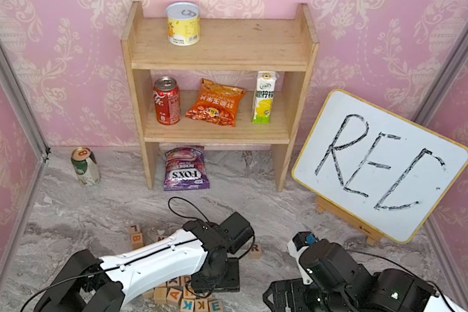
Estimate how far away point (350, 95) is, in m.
0.937
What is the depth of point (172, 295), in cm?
88.9
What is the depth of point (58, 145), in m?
1.264
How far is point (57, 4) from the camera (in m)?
0.903
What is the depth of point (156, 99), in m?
0.921
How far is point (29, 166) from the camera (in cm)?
119.6
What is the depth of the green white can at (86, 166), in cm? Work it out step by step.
Opposite edges: (80, 146), (91, 186)
Actual span ≈ 12.1 cm
Span in the image = √((91 - 80)² + (186 - 146)²) = 41 px
Focal length ≈ 380 px
Distance = focal length · actual span / span in the image = 380 · 12.1 / 41 = 112.1 cm
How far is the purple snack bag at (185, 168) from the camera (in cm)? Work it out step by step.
Opposite edges: (165, 169), (205, 166)
Actual span ≈ 12.3 cm
Span in the image = √((205 - 165)² + (169 - 166)²) = 40 px
Distance = focal length · actual span / span in the image = 380 · 12.3 / 40 = 116.8 cm
